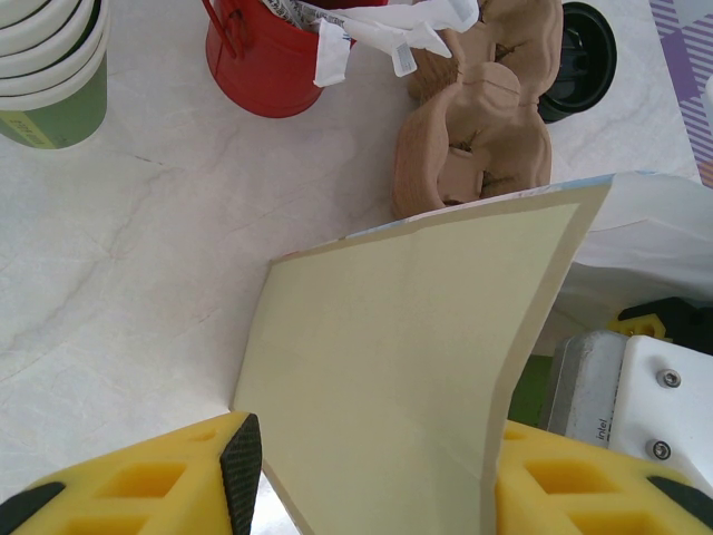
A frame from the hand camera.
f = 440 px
Does the spot at pixel [228, 184] lie farther from the camera than the spot at pixel [527, 440]? Yes
Which of these is closer to the viewer: the spot at pixel [299, 44] or the spot at pixel [378, 57]? spot at pixel [299, 44]
Checking: how far is the spot at pixel [574, 31] from my camera right now in millimetres? 387
What is the distance between the camera and the spot at pixel [435, 124] in millimetres? 281
